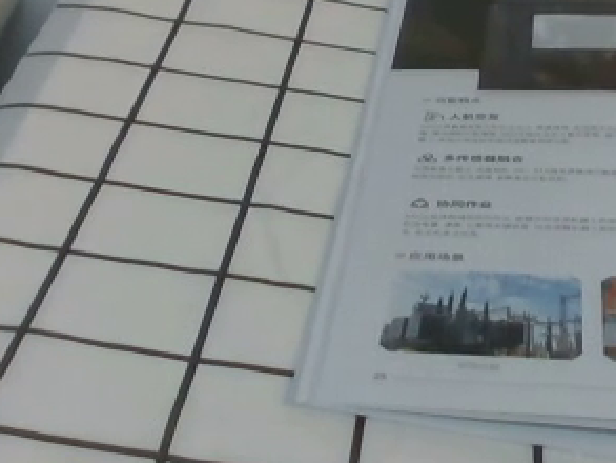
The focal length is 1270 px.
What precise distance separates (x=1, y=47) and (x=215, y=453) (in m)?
0.29

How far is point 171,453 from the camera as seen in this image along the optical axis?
31.7cm

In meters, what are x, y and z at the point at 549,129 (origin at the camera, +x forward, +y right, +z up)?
(0.445, 0.084, 0.036)

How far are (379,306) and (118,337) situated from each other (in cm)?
7.5

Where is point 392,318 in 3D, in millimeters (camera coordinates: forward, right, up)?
(364, 24, -25)

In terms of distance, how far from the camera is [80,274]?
0.37 m

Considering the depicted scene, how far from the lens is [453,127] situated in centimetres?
45.0

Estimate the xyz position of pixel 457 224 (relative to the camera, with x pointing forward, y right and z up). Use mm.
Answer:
(401, 47, 2)

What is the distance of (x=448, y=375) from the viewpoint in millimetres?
343

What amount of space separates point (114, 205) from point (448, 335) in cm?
11.6

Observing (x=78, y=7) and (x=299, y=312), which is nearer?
(x=299, y=312)

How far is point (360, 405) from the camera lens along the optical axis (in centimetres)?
33.5

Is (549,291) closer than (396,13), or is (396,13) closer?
(549,291)

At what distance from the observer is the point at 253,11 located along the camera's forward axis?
20.32 inches

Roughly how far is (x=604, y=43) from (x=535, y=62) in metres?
0.03

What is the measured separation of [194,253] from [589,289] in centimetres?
11.8

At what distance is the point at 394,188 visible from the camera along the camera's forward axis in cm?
42.0

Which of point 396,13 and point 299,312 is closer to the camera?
point 299,312

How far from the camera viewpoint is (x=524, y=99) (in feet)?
1.52

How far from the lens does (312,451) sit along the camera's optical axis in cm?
32.1

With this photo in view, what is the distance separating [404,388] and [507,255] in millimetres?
66
